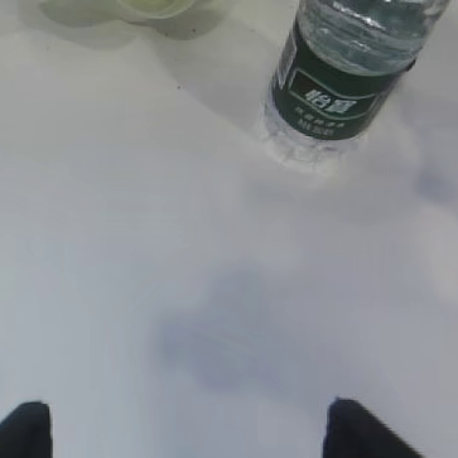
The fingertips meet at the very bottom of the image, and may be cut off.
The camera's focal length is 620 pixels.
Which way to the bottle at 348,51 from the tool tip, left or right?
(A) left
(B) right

B

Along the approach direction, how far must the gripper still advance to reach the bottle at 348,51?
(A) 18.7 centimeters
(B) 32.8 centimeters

A

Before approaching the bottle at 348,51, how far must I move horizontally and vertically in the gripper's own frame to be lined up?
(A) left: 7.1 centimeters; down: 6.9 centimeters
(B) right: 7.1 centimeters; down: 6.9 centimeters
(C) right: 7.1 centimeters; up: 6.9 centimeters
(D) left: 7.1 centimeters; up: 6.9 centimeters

C

